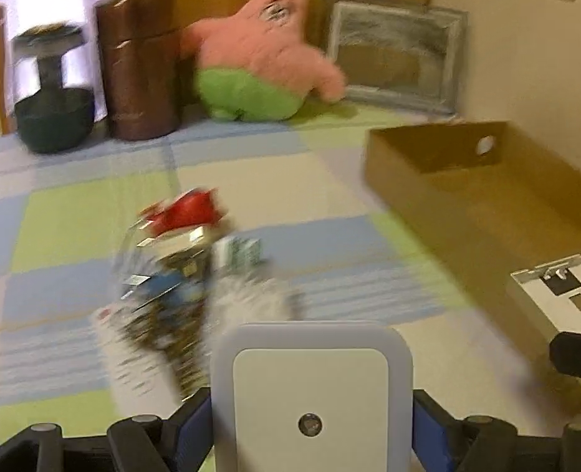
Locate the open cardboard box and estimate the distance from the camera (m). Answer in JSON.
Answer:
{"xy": [514, 201], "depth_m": 0.503}

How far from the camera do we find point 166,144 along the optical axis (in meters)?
0.582

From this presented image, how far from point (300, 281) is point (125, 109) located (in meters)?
0.355

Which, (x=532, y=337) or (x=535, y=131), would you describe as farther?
(x=535, y=131)

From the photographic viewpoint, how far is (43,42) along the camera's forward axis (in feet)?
1.589

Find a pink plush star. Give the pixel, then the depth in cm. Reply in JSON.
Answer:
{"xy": [265, 57], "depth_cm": 56.5}

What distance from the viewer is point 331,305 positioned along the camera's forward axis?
14.15 inches

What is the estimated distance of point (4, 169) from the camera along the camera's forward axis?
52.6cm

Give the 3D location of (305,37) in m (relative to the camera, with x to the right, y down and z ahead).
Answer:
(0.021, -0.313, 0.685)

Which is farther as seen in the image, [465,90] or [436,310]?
[465,90]

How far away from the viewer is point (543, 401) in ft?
0.927

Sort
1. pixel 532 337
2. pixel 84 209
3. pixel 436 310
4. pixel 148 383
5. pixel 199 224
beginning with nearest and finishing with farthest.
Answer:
pixel 148 383, pixel 532 337, pixel 436 310, pixel 199 224, pixel 84 209

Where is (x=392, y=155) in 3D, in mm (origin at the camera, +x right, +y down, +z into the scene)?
(97, -78, 437)

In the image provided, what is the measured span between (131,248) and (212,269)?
0.103 meters

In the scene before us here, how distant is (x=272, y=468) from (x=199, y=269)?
9.79 inches

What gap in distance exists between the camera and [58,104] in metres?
0.539

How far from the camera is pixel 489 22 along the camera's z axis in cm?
61.1

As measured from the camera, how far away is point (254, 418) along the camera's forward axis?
12.2cm

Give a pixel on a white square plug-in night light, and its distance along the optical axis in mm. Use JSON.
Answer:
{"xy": [312, 419], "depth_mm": 122}

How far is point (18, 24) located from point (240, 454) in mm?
1534

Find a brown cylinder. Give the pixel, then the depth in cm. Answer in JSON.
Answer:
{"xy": [137, 67], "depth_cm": 54.0}
